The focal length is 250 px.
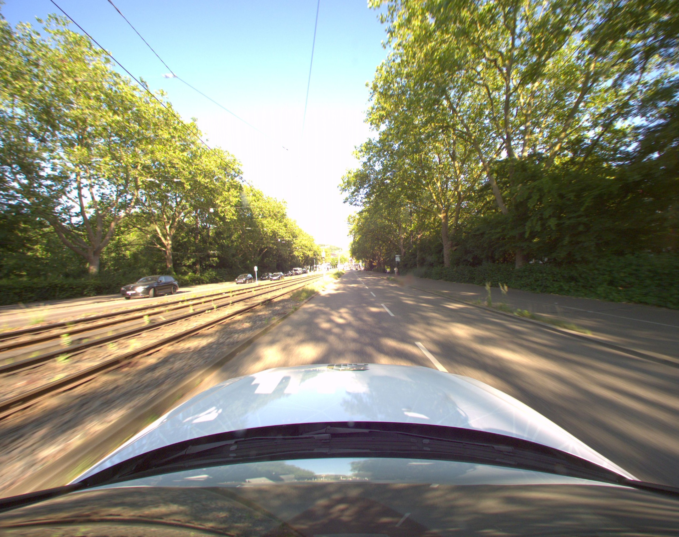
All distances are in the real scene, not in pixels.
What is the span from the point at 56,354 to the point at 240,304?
7.57 meters

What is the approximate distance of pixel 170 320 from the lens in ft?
24.7

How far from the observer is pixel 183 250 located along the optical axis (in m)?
34.6

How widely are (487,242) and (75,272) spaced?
36612 mm

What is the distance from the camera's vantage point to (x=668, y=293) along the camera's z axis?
756 centimetres

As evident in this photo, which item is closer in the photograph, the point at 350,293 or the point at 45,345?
the point at 45,345

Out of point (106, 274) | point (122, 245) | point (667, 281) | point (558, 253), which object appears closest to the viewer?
point (667, 281)

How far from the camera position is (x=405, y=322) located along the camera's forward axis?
728cm

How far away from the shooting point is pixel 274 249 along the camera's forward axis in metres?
67.1

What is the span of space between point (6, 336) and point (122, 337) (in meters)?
3.10

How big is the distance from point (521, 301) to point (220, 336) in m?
11.0

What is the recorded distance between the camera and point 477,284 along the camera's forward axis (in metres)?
18.6

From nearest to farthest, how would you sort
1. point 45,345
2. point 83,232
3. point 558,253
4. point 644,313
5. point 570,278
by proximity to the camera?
1. point 45,345
2. point 644,313
3. point 558,253
4. point 570,278
5. point 83,232

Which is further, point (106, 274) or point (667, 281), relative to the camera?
point (106, 274)

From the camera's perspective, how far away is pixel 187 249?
115 feet

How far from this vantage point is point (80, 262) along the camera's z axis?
29.2 metres

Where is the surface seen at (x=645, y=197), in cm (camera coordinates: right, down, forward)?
(1309, -297, 1102)

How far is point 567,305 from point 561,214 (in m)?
4.81

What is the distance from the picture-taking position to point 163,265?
29578mm

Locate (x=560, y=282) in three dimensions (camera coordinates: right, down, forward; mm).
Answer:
(9840, 692, 11574)

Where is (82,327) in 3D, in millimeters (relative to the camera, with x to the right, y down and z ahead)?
(-7889, 1781, 7650)

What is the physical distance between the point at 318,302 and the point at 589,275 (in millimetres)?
11301
